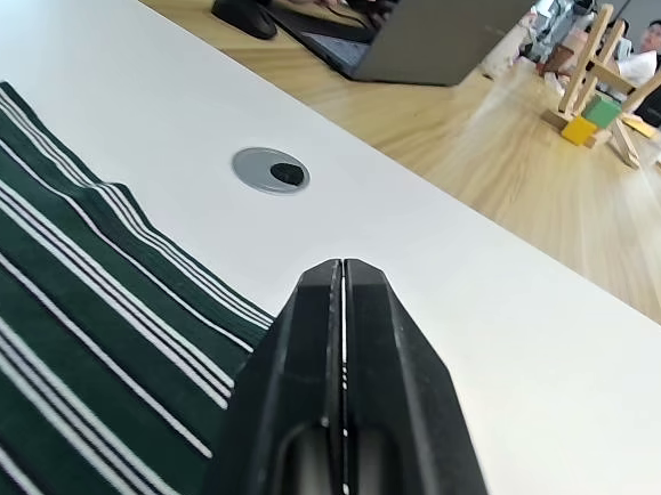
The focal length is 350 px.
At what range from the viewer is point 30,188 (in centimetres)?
16.9

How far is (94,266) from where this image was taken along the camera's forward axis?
0.499 feet

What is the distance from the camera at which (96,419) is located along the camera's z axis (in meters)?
0.119

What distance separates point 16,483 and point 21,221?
10.8 cm

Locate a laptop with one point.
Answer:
(444,24)

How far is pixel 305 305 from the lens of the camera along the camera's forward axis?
0.233 ft

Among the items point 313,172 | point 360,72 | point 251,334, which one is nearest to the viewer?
point 251,334

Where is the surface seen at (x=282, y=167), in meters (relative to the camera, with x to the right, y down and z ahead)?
(-0.036, -0.060, 0.261)

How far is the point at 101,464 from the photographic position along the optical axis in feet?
0.364

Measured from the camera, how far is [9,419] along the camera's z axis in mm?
111

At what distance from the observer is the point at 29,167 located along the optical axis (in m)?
0.178

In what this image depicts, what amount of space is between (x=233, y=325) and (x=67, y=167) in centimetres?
12.8

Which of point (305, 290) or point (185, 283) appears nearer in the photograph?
point (305, 290)

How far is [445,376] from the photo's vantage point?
62 millimetres

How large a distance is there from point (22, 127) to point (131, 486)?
0.200 m

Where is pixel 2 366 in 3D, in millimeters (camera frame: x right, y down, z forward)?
(-116, 42, 120)

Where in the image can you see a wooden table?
(513,167)

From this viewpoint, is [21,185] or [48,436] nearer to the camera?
[48,436]

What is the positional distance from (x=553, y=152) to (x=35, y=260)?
2.221 feet
